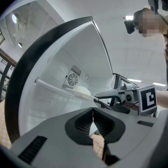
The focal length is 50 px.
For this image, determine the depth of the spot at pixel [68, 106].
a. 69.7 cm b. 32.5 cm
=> b
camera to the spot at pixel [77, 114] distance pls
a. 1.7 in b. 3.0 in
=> b
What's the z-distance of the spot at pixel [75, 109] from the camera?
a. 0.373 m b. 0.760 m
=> a
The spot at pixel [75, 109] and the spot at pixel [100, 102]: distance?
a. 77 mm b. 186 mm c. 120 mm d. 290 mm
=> d
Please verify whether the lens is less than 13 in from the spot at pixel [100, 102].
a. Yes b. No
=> a
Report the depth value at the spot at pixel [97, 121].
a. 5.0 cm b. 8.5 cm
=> b
